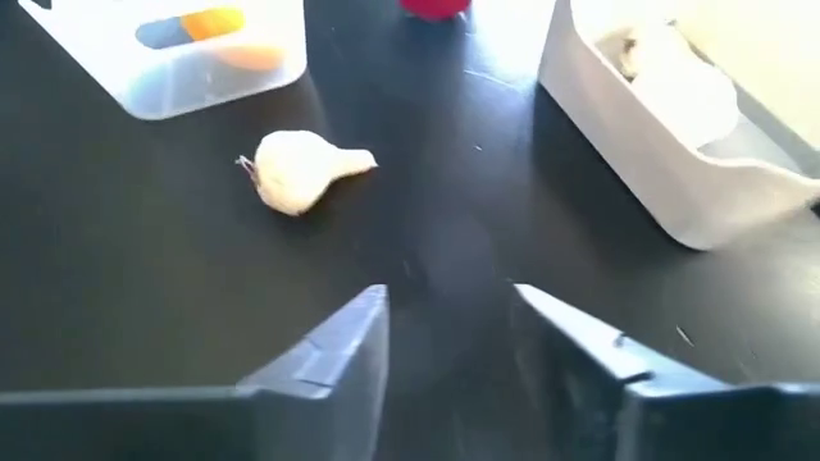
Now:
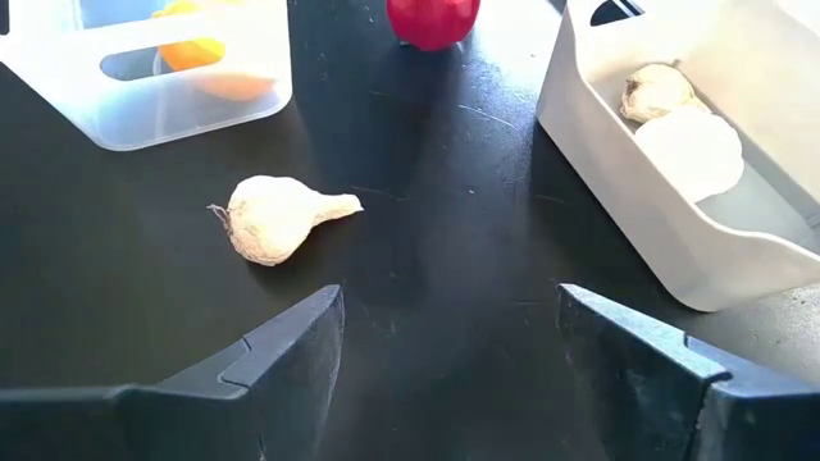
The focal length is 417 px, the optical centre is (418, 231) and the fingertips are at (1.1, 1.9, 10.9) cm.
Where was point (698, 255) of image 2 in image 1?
[692, 191]
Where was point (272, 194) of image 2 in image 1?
[293, 148]
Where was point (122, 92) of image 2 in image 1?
[152, 61]
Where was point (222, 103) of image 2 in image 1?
[241, 72]
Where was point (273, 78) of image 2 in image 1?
[286, 49]
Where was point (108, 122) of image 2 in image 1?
[139, 92]
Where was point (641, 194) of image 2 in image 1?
[636, 137]
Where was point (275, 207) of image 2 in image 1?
[297, 161]
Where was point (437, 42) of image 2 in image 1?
[440, 12]
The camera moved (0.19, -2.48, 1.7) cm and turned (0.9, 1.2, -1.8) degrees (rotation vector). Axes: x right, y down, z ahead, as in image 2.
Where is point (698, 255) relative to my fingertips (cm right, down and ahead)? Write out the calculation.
In image 1: (692, 191)
Lens distortion: small
Without the rotation = (692, 191) rotated by (-0.9, -1.2, 1.8) degrees = (680, 206)
Parallax in y = 206 - 255 = -49 px
Pixels from centre = 206 - 231 = -25 px
Depth = (focal length * move down - pixels from centre * move ahead) / parallax = (417 * (-2.48) - (-25) * 1.7) / (-49) = (-1034.16 - (-42.5)) / (-49) = -991.66 / (-49) = 20.2 cm
Right of the camera = (x - centre x) * depth / focal length = (698 - 418) * 20.2 / 417 = 13.6 cm
Down from the camera = (y - centre y) * depth / focal length = (255 - 231) * 20.2 / 417 = 1.2 cm
Offset = (right, down, depth) - fingertips = (13.6, 1.2, 20.2) - (1.1, 1.9, 10.9) = (12.5, -0.7, 9.3) cm
If I closed now, would that point be between the fingertips? no
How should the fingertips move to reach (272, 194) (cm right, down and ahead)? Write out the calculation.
In image 1: (293, 148)
Lens distortion: small
Without the rotation = (293, 148) rotated by (-0.9, -1.2, 1.8) degrees = (286, 150)
Parallax in y = 150 - 194 = -44 px
Pixels from centre = 150 - 231 = -81 px
Depth = (focal length * move down - pixels from centre * move ahead) / parallax = (417 * (-2.48) - (-81) * 1.7) / (-44) = (-1034.16 - (-137.7)) / (-44) = -896.46 / (-44) = 20.4 cm
Right of the camera = (x - centre x) * depth / focal length = (272 - 418) * 20.4 / 417 = -7.1 cm
Down from the camera = (y - centre y) * depth / focal length = (194 - 231) * 20.4 / 417 = -1.8 cm
Offset = (right, down, depth) - fingertips = (-7.1, -1.8, 20.4) - (1.1, 1.9, 10.9) = (-8.2, -3.7, 9.5) cm
If I closed now, would that point be between the fingertips? no
